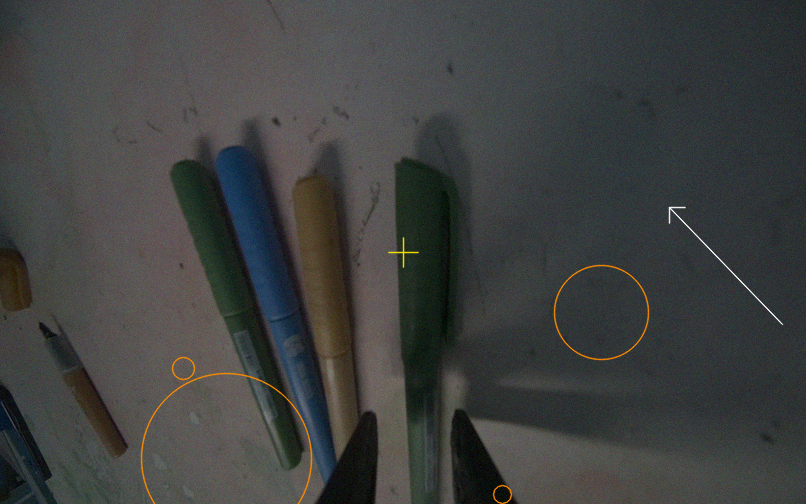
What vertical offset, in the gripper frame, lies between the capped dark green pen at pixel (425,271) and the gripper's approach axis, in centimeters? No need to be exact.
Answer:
Target offset 5cm up.
